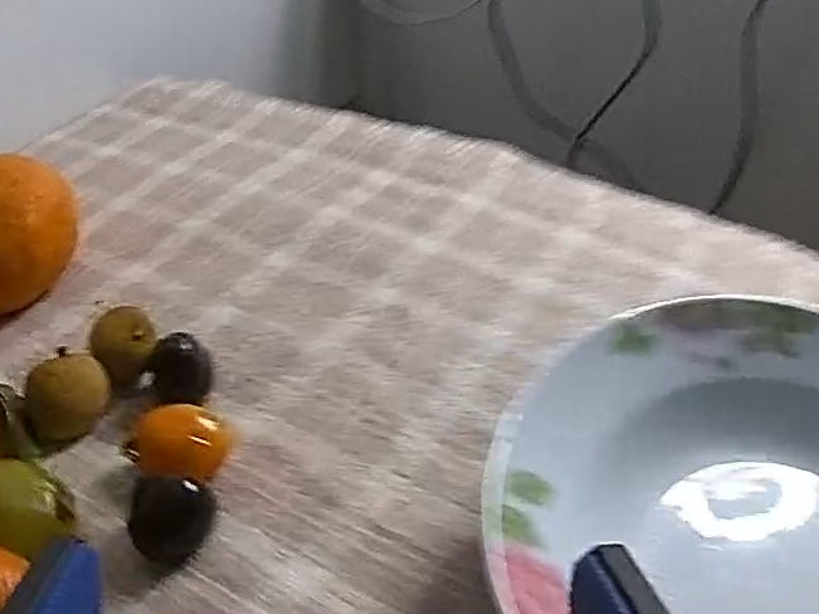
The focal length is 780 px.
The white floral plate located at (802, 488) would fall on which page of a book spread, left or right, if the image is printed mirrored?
Left.
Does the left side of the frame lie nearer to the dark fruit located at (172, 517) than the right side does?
Yes.
